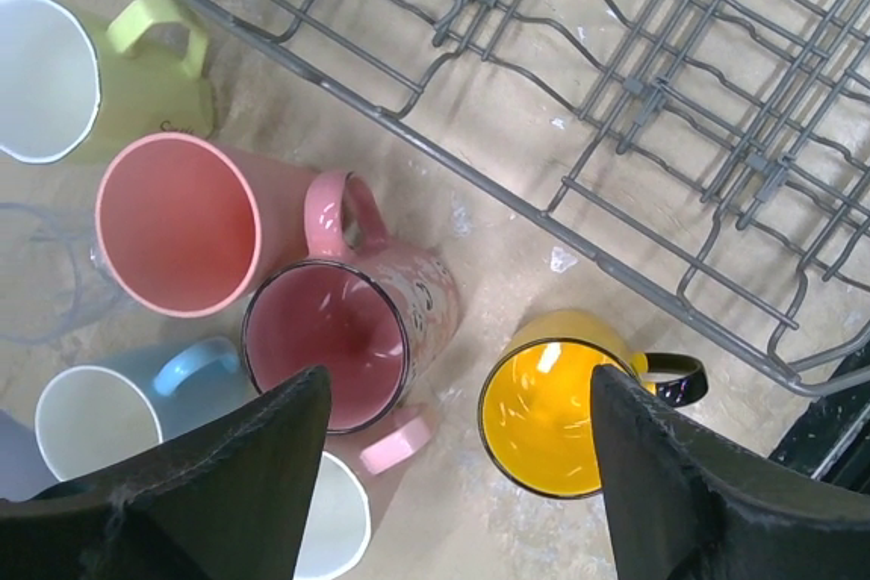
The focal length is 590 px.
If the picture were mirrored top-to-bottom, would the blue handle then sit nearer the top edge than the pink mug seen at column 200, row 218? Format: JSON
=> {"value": "yes"}
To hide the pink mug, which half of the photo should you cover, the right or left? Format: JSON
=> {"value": "left"}
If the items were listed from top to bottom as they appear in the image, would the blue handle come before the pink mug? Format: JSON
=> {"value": "no"}
